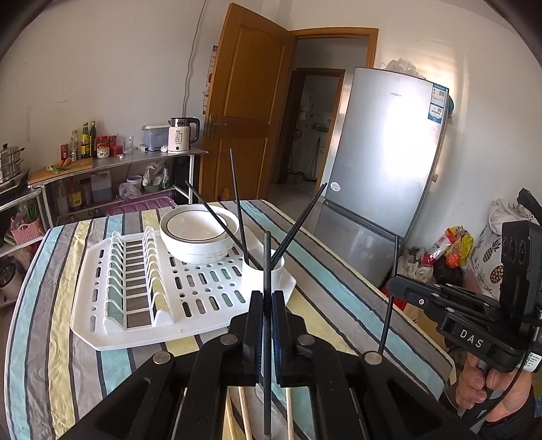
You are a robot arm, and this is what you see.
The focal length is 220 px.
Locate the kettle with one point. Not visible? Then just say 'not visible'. (x=181, y=135)
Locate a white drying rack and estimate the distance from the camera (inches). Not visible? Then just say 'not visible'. (x=187, y=297), 12.4 in
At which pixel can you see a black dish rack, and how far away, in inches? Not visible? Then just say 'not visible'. not visible
